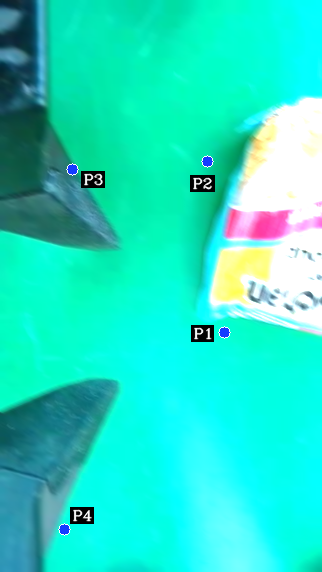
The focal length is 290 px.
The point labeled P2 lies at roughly 155 millimetres from the camera.
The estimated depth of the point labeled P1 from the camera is 188 millimetres.
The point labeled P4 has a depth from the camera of 233 millimetres.
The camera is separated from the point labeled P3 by 69 millimetres.
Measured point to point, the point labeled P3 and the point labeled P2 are 106 millimetres apart.
